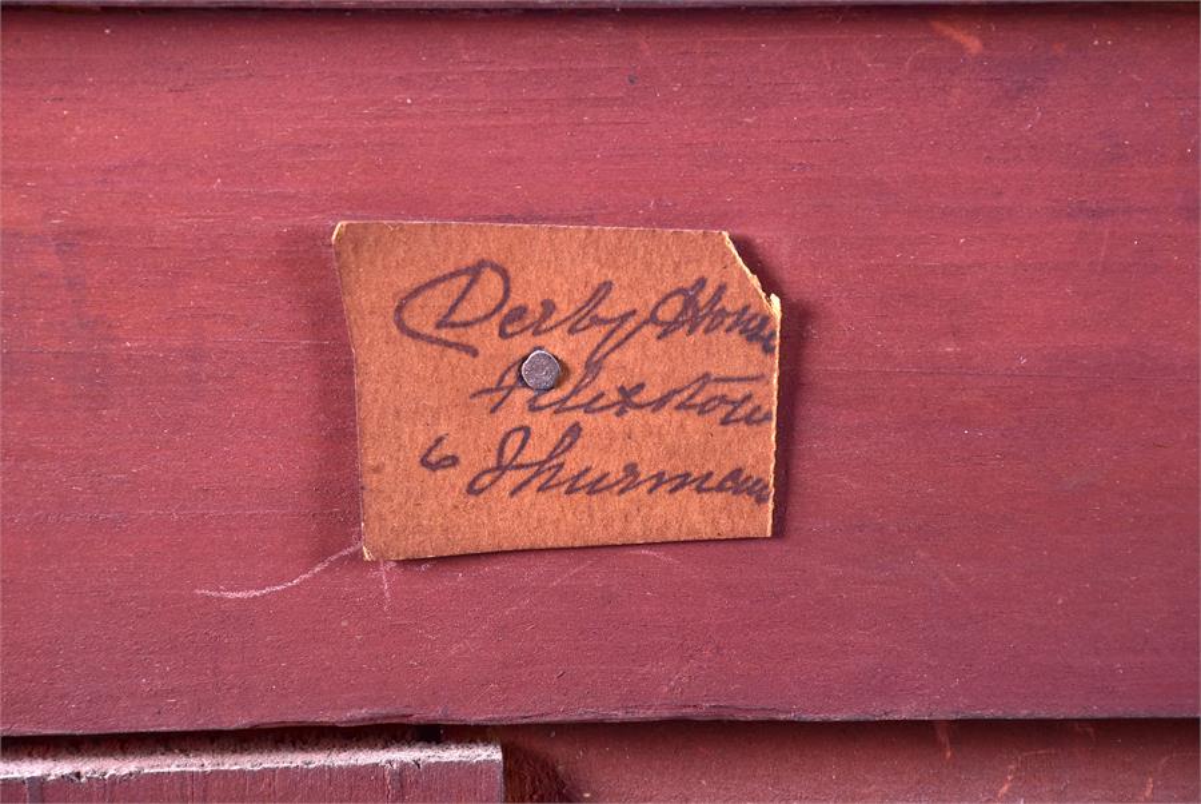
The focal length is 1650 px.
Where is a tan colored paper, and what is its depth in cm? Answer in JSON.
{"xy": [606, 408], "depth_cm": 21.8}
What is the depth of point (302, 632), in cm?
22.1
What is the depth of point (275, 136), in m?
0.212
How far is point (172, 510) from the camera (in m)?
0.218
